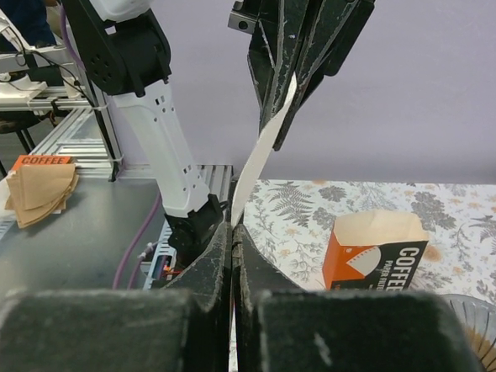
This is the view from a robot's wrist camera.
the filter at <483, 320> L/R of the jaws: Right
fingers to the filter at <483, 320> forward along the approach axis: 1.3 in
